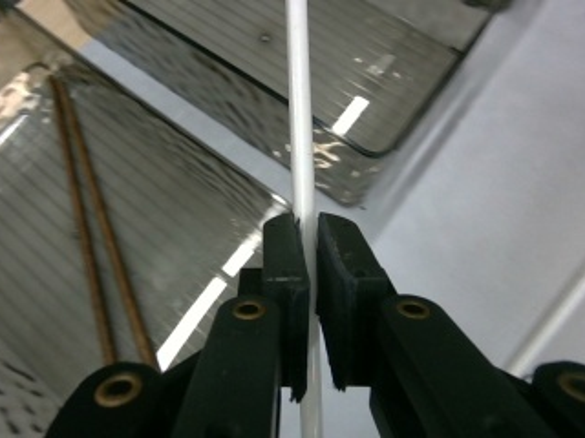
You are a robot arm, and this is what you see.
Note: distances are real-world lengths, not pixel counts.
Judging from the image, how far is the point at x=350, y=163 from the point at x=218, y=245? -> Roughly 9.8 cm in a straight line.
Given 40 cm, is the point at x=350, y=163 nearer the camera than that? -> yes
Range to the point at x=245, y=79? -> I'd estimate 19.8 cm.
